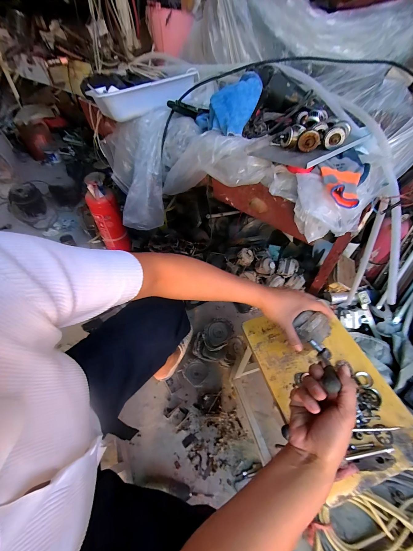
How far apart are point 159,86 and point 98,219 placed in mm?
624

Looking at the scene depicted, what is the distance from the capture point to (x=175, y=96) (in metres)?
0.662

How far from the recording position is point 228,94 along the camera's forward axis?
56.0cm

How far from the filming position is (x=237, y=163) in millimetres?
543

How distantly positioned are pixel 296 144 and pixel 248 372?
67.8 centimetres

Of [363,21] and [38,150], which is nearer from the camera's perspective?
[363,21]

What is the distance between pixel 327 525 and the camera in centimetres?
61.2

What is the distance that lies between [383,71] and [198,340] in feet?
3.046

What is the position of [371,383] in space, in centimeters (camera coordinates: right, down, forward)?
(33.3, 21.7, 46.5)

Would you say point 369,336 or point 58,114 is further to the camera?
point 58,114

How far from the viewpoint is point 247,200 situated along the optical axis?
2.051 ft

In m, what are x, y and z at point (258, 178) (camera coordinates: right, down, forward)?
(0.120, -0.220, 0.525)

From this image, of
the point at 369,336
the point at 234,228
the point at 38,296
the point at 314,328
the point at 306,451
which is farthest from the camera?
the point at 234,228

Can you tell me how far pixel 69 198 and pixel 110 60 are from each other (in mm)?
798

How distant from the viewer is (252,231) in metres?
1.272

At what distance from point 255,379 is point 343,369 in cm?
62.3

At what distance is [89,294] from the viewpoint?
0.818 feet

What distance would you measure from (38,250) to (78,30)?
166.9 centimetres

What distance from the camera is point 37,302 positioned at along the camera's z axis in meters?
0.191

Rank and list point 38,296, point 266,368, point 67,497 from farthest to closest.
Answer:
point 266,368
point 67,497
point 38,296

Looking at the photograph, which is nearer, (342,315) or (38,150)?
(342,315)

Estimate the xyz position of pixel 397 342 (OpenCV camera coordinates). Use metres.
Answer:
(0.718, 0.253, 0.866)

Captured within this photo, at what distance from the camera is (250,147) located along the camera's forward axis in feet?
1.778
